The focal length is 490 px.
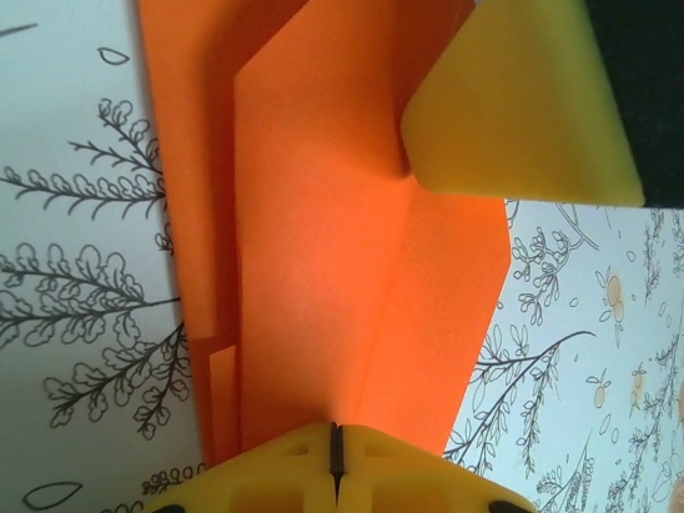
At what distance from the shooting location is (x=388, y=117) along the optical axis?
0.10m

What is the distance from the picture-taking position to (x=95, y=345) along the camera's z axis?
2.75 inches

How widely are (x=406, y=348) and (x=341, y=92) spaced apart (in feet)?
0.18

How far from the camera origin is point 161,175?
0.08 m

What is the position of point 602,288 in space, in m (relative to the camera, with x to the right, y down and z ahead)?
(0.100, 0.013, 0.188)

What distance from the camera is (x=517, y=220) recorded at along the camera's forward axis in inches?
5.87

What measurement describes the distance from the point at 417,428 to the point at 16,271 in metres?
0.09

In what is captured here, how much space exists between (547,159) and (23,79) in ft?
0.23

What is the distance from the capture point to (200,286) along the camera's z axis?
0.261 feet

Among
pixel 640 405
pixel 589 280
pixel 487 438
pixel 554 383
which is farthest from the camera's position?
pixel 640 405

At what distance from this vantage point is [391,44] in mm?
95

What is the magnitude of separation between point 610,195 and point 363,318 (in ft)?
0.16

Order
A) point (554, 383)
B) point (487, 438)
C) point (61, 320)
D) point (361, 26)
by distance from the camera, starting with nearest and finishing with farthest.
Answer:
point (61, 320)
point (361, 26)
point (487, 438)
point (554, 383)

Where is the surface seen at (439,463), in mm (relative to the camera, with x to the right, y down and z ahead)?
(15, 31, 72)

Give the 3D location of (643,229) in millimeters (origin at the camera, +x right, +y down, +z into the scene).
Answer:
(134, -12, 220)

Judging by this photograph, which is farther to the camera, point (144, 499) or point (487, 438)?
point (487, 438)

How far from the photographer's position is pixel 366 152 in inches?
3.63

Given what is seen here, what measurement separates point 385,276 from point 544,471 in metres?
0.10

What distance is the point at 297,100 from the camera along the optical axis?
0.08 m

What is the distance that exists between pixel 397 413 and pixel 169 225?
0.06 metres

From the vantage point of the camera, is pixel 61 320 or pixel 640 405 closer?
pixel 61 320

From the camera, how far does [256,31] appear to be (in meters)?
0.09

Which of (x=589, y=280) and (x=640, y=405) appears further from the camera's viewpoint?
(x=640, y=405)
